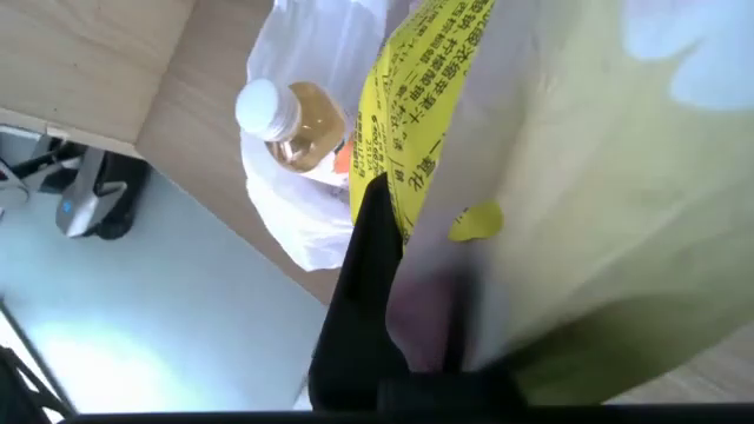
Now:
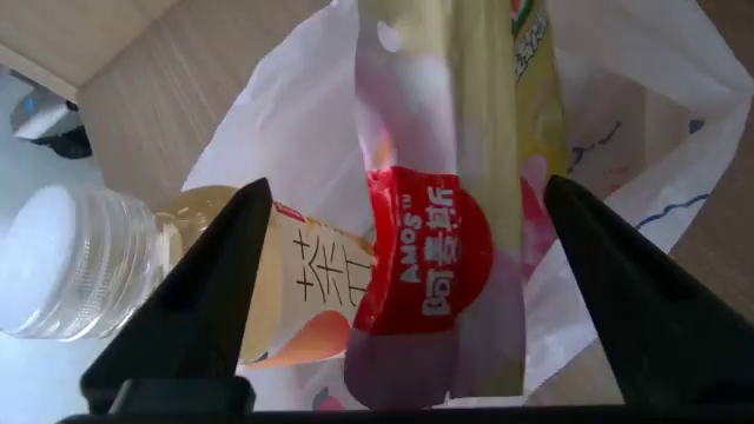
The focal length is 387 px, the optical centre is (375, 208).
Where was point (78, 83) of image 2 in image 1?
[133, 140]
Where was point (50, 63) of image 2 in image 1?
[112, 133]
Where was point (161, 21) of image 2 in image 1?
[167, 75]
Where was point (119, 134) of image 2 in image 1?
[179, 155]
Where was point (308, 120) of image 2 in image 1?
[293, 82]
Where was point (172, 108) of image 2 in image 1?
[205, 123]
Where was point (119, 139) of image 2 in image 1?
[180, 158]
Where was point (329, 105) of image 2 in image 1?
[300, 68]
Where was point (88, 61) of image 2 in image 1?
[133, 123]
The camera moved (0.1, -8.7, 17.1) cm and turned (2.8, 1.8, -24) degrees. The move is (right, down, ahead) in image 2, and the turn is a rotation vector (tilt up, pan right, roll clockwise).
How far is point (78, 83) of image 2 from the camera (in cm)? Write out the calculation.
Match in image 1: (133, 140)
Lens distortion: small
Without the rotation = (133, 140) rotated by (-2.8, -1.8, 24) degrees = (165, 63)
Shift in x = 165 − 78 = 87 px
Pixels from centre = 165 − 375 = -210 px
Depth = (focal length × move right − pixels from centre × move ahead) ÷ shift = (387 × 0.1 − (-210) × 17.1) ÷ 87 = (38.7 − (-3591)) ÷ 87 = 3629.7 ÷ 87 = 41.7 cm
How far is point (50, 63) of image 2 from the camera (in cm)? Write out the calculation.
Match in image 1: (112, 133)
Lens distortion: small
Without the rotation = (112, 133) rotated by (-2.8, -1.8, 24) degrees = (148, 47)
Shift in x = 148 − 50 = 98 px
Pixels from centre = 148 − 375 = -227 px
Depth = (focal length × move right − pixels from centre × move ahead) ÷ shift = (387 × 0.1 − (-227) × 17.1) ÷ 98 = (38.7 − (-3881.7)) ÷ 98 = 3920.4 ÷ 98 = 40.0 cm
